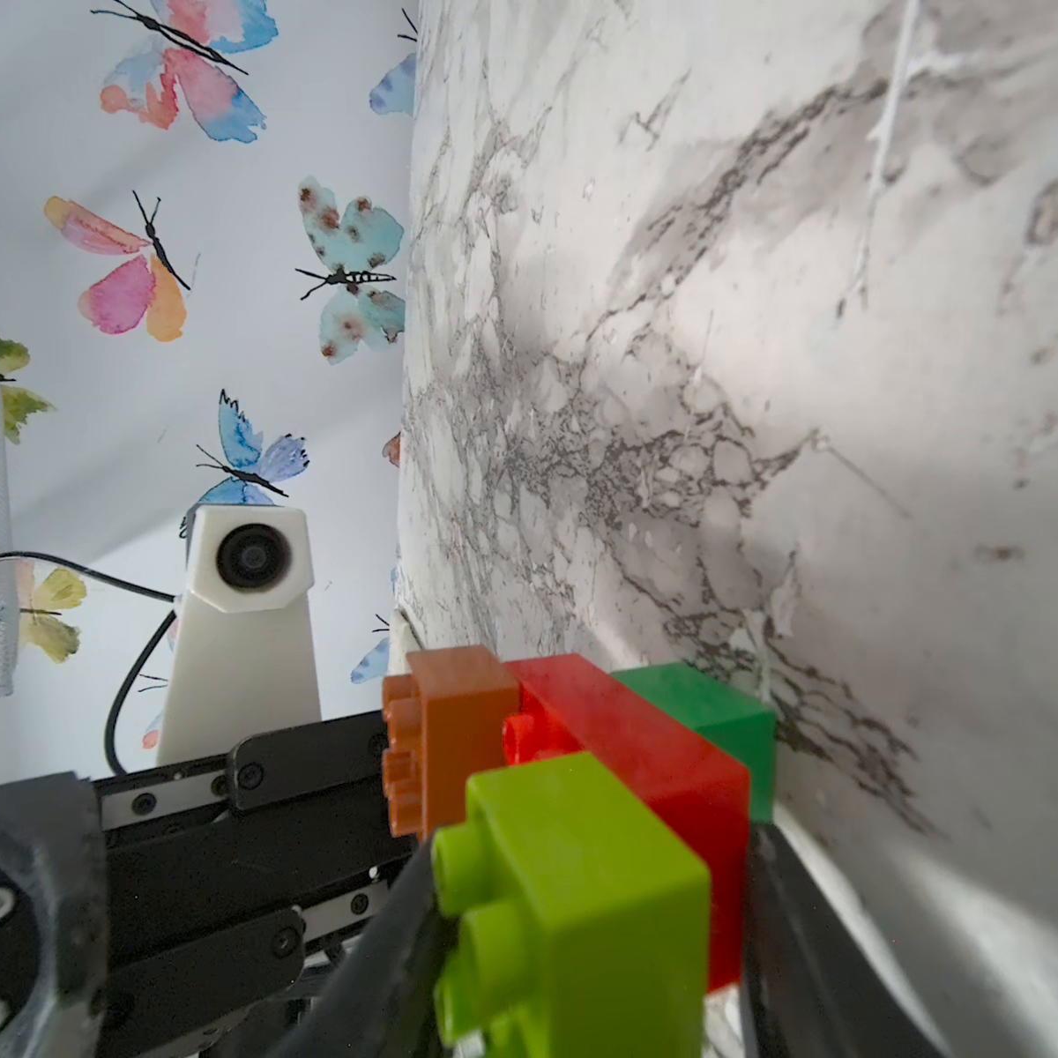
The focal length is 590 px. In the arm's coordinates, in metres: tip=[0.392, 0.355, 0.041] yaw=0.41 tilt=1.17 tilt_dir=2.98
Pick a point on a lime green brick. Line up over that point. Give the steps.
Lime green brick: at (576, 890)
Where the gripper would land: (747, 826)
Error right in the picture ≈ 0.029 m (as if seen from straight overhead; perspective puts the point's pixel left of the landing spot)
Error up in the picture ≈ 0.012 m (as if seen from straight overhead; perspective puts the point's pixel below the landing spot)
Picture right, in the arm's axes = (cos(yaw), sin(yaw)) = (cos(0.41), sin(0.41)) = (0.917, 0.399)
Picture up, in the arm's axes = (-sin(yaw), cos(yaw)) = (-0.399, 0.917)
Move = error right · picture right + error up · picture up = 0.029 · (0.917, 0.399) + 0.012 · (-0.399, 0.917) = (0.022, 0.023) m
Goal = tip + move = (0.392, 0.355) + (0.022, 0.023) = (0.414, 0.378) m
Length of the move = √(0.022² + 0.023²) = 0.032 m
Already lined up (within 0.02 m)? 0.032 ≥ 0.02, so no
